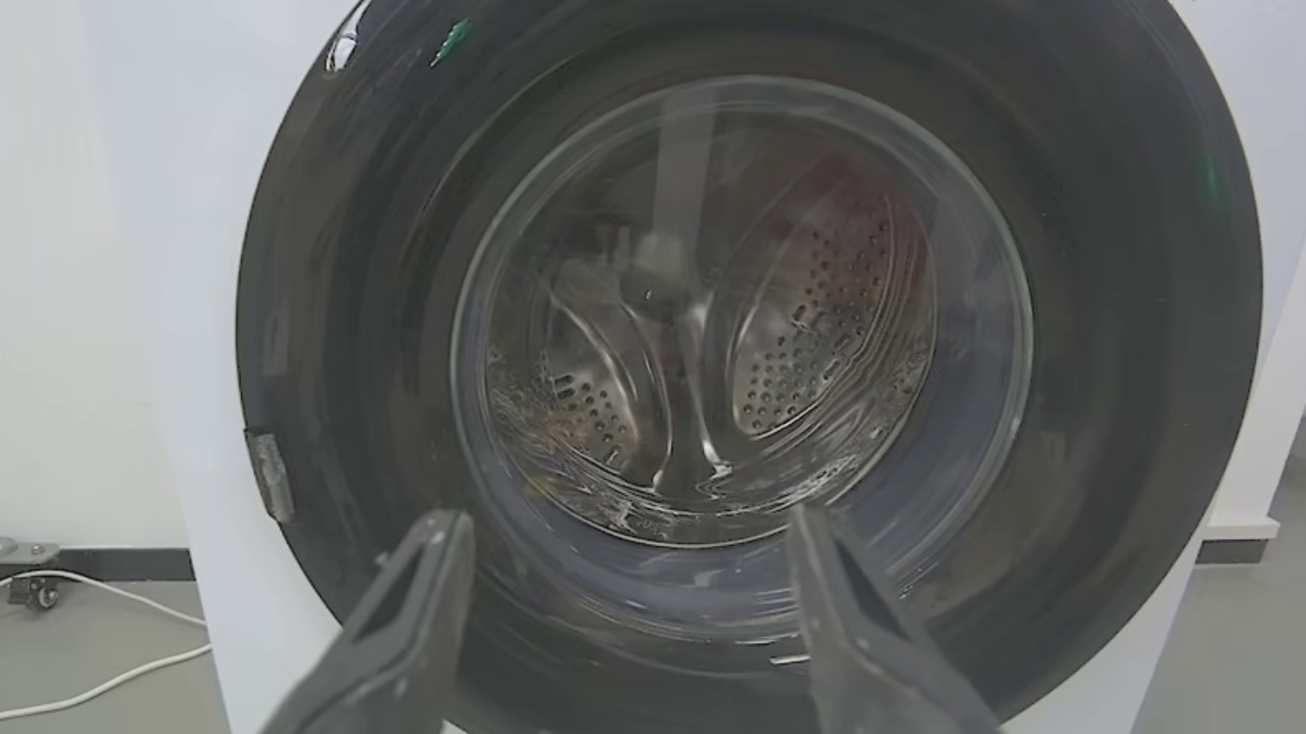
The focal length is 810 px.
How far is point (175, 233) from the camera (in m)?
0.39
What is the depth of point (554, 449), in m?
0.49
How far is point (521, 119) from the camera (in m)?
0.36
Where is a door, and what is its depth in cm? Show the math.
Pixel: (340, 325)
Edge pixels: (238, 355), (1255, 355)
Apparent span = 1255 − 238 = 1017 px
Real span ≈ 48.6 cm
Distance = focal length × real span ÷ apparent span = 810 × 48.6 ÷ 1017 = 38.7 cm
